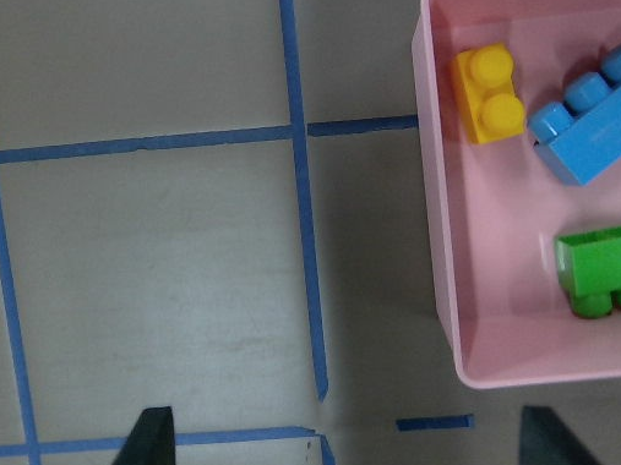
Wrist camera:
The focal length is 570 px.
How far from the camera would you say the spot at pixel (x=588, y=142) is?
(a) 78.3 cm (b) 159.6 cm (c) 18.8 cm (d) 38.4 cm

d

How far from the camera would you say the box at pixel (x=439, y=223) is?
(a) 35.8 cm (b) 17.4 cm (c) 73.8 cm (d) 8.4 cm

a

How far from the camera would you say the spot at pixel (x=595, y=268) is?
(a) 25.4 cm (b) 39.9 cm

b

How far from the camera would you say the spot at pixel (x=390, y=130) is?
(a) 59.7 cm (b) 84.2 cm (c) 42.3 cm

c

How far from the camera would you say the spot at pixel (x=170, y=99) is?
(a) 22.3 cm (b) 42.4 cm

b

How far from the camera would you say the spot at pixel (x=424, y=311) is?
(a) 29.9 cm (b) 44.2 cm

b

